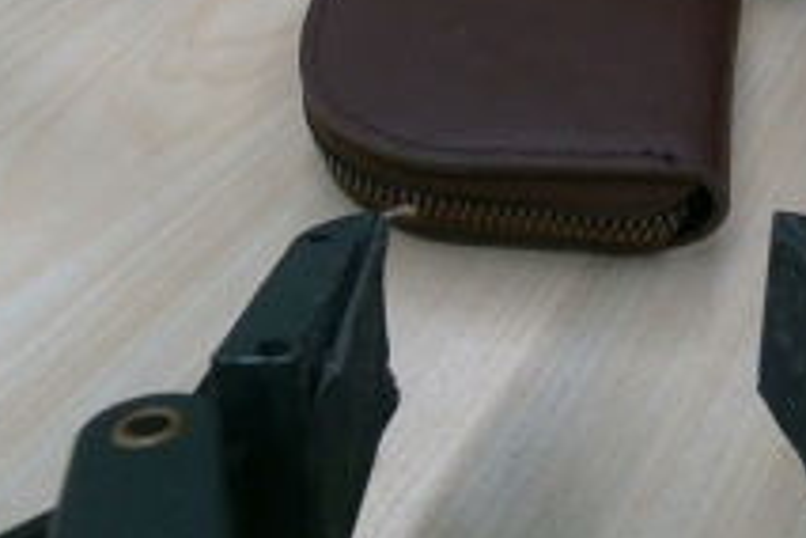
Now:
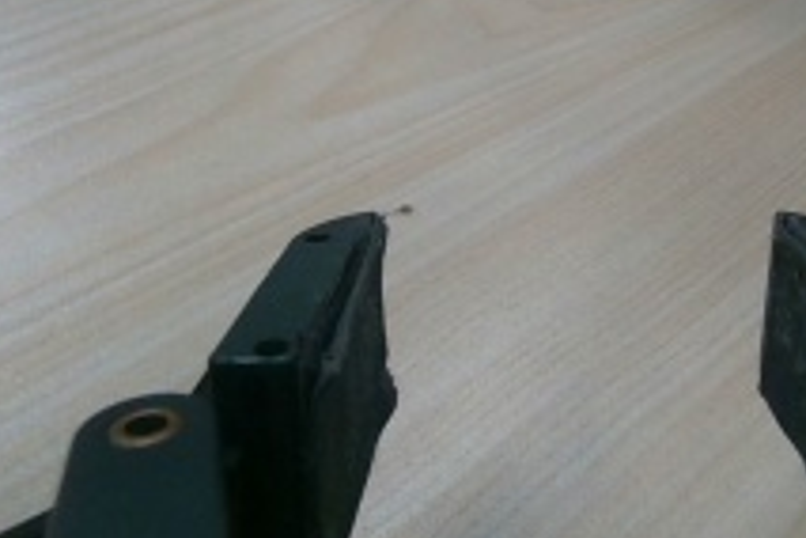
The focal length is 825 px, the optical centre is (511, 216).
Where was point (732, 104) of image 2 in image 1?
hidden
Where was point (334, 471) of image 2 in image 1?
on the gripper
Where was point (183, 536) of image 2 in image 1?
on the gripper
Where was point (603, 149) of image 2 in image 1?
hidden
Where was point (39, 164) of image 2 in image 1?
out of view
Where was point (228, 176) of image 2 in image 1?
out of view
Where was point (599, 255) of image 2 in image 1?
hidden
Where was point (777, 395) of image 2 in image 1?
on the gripper
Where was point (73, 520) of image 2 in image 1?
on the gripper
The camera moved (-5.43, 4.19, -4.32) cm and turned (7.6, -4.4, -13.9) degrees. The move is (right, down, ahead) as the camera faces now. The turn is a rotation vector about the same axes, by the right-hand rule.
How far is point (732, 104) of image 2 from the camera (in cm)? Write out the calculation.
Match in image 1: hidden, so can't triangulate
Depth by eye ~ 22.0 cm
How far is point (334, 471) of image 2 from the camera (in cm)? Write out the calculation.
Match in image 1: it moves with the camera, so can't triangulate
Depth by eye ~ 7.7 cm
